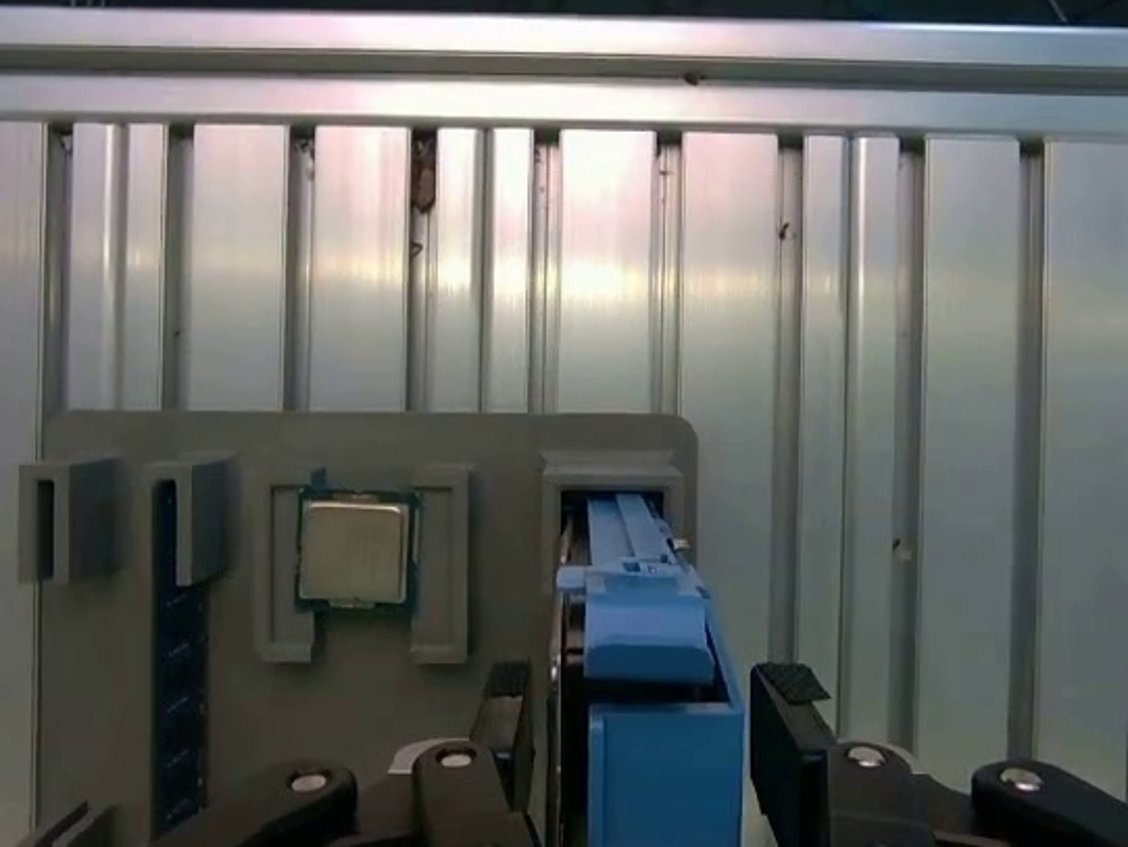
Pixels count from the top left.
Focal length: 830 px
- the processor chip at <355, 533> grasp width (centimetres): 3
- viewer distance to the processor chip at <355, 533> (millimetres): 247
